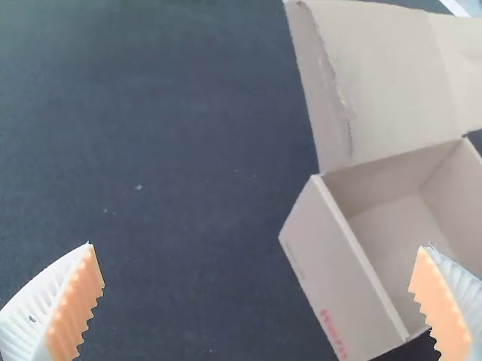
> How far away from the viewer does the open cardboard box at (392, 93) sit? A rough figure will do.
approximately 30 cm
